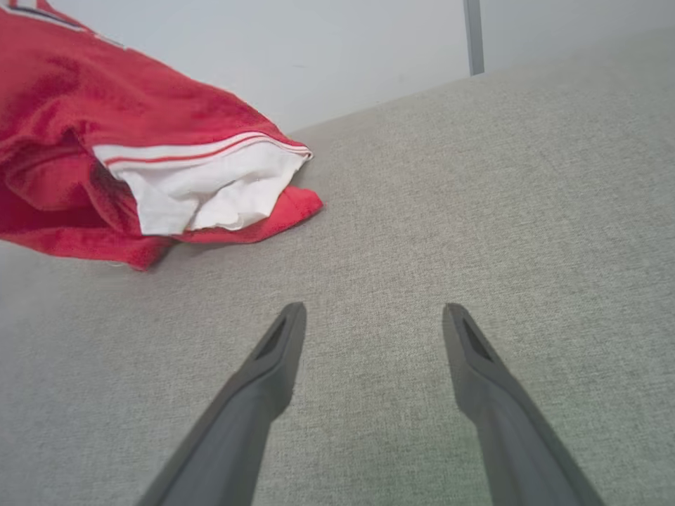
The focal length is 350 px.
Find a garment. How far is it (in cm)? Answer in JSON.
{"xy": [61, 140], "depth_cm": 21.1}
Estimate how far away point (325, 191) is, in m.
0.275
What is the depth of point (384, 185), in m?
0.257
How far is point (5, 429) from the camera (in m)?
0.219
